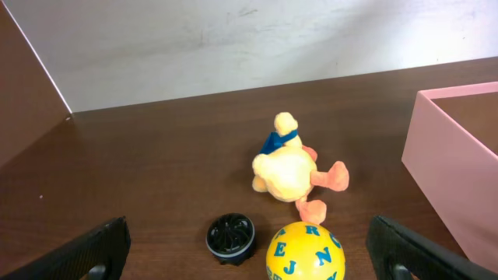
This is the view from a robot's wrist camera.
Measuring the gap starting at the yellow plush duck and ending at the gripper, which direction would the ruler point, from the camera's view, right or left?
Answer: left
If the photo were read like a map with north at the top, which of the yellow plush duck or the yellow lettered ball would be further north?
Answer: the yellow plush duck
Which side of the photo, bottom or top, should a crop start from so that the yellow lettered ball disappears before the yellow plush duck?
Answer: bottom
